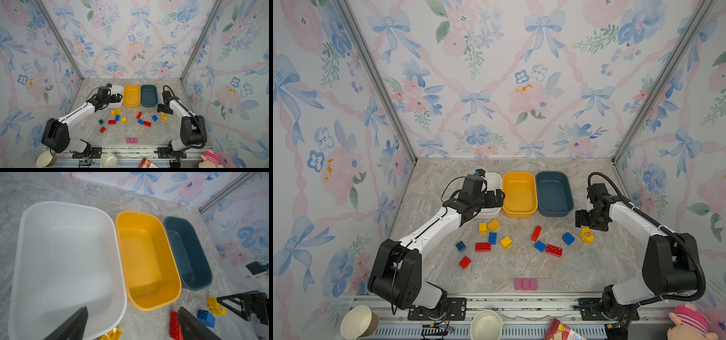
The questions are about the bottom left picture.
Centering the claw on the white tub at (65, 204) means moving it 13.8 cm left and 9.2 cm up.
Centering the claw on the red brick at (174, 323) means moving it 12.3 cm right and 19.5 cm down.
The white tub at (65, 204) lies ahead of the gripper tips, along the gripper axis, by 16.4 cm.
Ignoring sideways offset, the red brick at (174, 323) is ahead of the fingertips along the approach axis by 10.3 cm.
